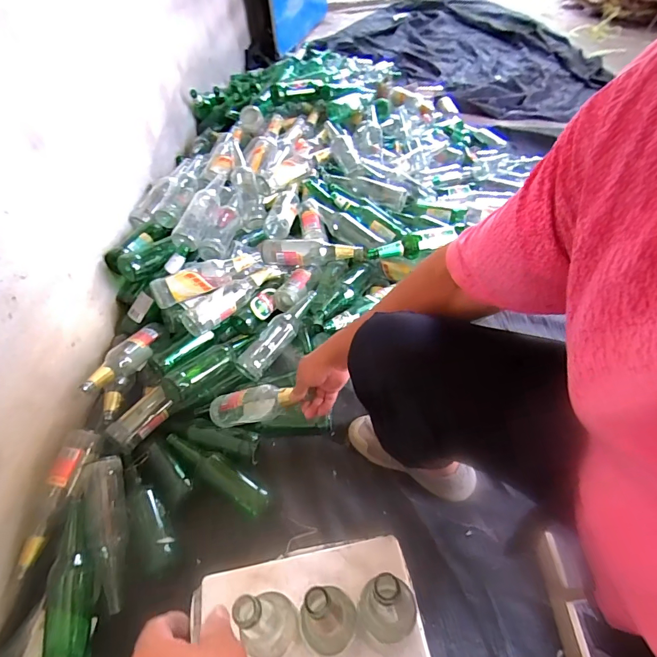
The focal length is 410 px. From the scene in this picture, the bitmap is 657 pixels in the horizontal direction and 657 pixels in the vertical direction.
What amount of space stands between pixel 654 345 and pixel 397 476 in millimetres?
659

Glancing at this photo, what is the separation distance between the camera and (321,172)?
1.262 m

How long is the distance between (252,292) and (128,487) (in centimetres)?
50.7

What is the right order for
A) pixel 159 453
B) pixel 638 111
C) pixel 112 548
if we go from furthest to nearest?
pixel 159 453 > pixel 112 548 > pixel 638 111

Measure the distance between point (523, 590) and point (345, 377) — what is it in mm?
471

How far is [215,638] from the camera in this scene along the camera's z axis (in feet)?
0.881

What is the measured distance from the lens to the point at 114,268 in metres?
1.036

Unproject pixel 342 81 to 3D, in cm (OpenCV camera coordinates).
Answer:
(5.0, -90.9, 152.6)

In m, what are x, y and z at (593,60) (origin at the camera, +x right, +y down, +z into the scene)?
(1.318, -1.331, 2.062)

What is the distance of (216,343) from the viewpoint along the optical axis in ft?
3.480

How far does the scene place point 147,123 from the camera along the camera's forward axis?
1.290 m

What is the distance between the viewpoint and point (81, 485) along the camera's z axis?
0.774m

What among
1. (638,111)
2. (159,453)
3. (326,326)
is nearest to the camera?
(638,111)

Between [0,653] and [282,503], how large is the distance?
0.503 meters

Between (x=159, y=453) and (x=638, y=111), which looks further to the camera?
(x=159, y=453)

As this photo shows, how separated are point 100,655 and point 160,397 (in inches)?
17.80

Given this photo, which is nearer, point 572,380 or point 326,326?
point 572,380

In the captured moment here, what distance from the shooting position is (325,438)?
0.918 meters

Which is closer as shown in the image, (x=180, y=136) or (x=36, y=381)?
(x=36, y=381)

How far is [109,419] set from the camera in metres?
0.870

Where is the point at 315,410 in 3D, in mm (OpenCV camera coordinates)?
(-23, 145, 737)

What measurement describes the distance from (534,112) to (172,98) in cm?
147.7

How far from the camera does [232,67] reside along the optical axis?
232.0 cm
